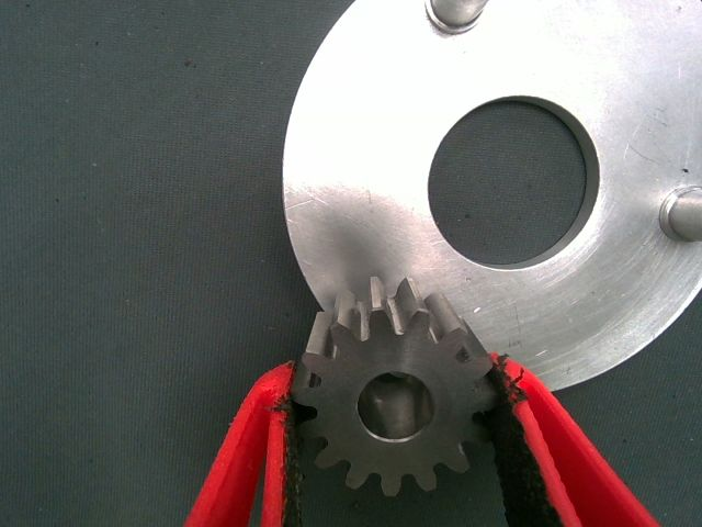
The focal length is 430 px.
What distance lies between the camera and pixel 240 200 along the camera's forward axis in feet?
0.430

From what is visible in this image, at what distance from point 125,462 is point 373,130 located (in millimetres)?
144

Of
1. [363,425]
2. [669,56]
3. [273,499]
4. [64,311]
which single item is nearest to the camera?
[273,499]

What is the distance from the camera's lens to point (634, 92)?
0.386 ft

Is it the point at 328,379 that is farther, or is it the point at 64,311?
the point at 64,311

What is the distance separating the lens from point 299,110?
0.119 metres

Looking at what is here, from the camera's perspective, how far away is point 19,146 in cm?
12.8

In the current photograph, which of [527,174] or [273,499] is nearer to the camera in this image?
[273,499]

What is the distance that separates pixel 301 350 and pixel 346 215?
1.89 inches

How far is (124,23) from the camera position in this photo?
12.1 cm

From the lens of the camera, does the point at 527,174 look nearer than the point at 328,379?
No

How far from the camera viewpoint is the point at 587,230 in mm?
126

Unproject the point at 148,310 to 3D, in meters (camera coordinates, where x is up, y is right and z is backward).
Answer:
(-0.013, -0.068, -0.139)

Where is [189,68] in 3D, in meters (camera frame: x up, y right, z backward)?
(0.060, -0.048, -0.123)

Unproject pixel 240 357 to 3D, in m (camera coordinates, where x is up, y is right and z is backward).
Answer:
(-0.029, -0.038, -0.142)

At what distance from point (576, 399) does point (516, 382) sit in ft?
0.264

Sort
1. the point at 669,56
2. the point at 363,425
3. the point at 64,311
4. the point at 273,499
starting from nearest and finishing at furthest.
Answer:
1. the point at 273,499
2. the point at 363,425
3. the point at 669,56
4. the point at 64,311

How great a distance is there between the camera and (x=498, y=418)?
0.266 feet

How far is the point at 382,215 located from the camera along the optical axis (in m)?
0.125

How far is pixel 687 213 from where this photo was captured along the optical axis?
118 millimetres

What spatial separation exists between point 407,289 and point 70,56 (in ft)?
0.393

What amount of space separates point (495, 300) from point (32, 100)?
15.3cm
